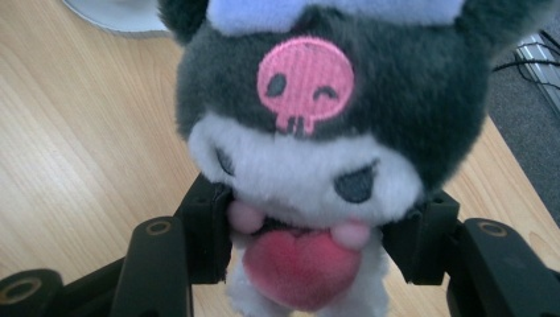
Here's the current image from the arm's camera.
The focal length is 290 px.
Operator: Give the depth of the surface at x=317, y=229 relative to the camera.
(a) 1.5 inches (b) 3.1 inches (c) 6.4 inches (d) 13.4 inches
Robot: b
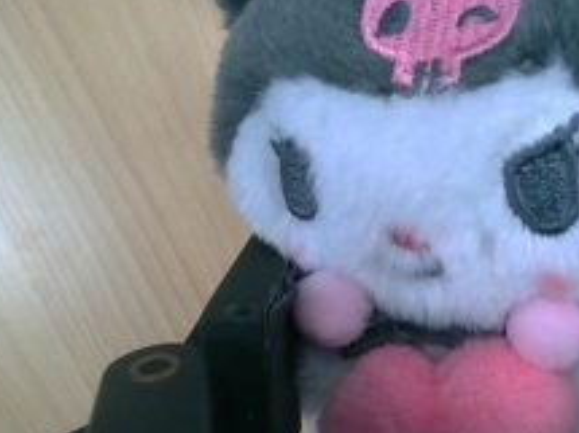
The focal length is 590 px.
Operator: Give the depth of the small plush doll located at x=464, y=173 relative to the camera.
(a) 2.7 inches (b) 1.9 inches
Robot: a
